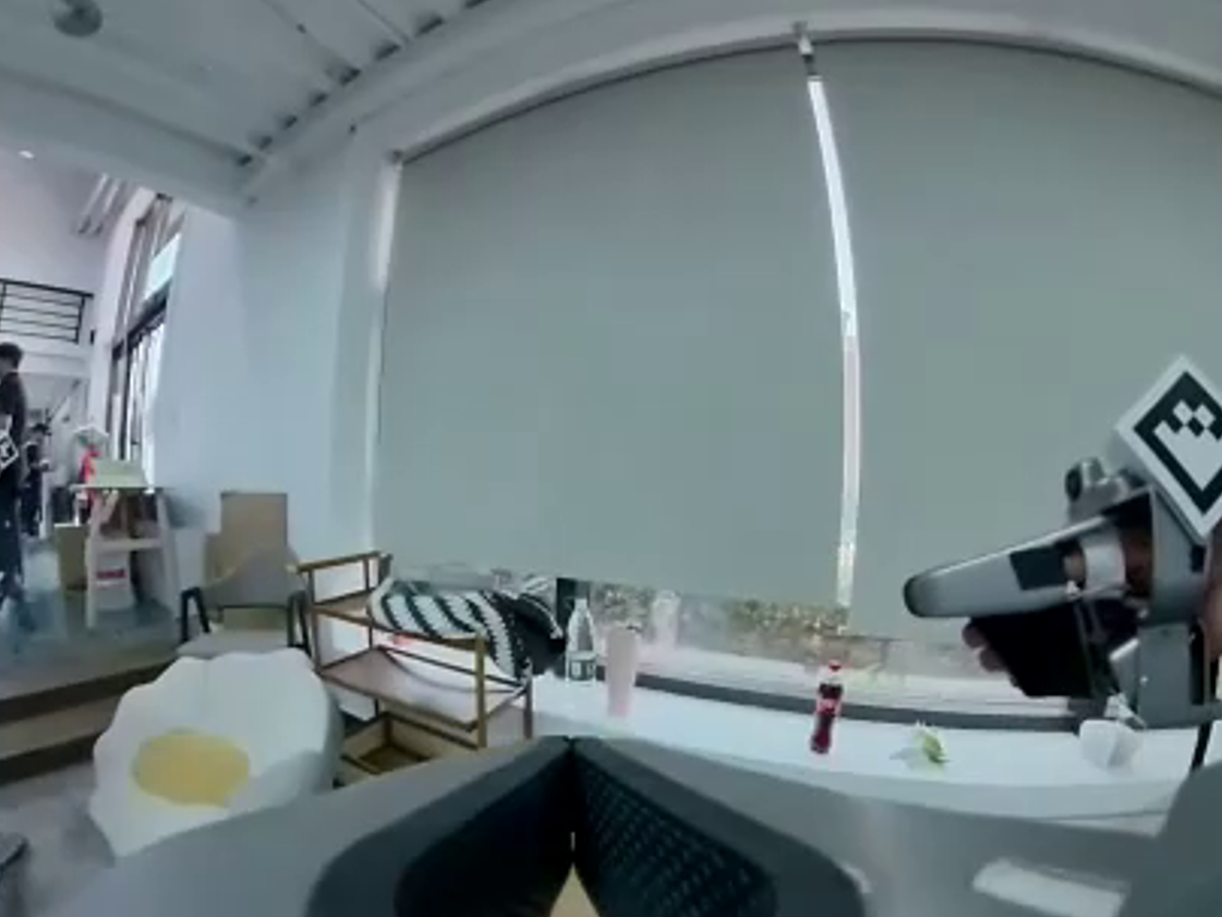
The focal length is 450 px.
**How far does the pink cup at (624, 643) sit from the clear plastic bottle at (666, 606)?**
About 417 millimeters.

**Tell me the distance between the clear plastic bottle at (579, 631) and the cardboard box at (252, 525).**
About 1752 millimeters.

